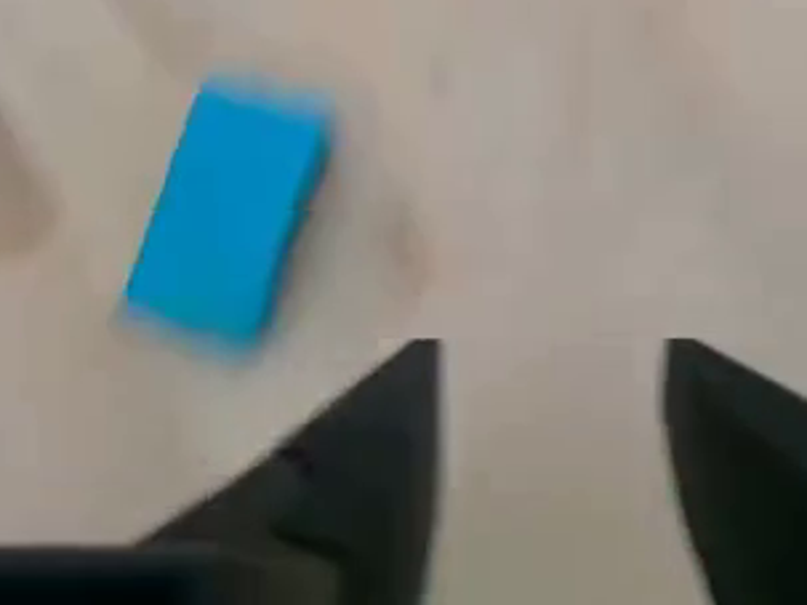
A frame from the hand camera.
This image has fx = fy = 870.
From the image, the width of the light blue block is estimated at 3.7 centimeters.
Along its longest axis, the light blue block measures 6.6 centimeters.
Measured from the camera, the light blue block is 21.5 centimeters away.
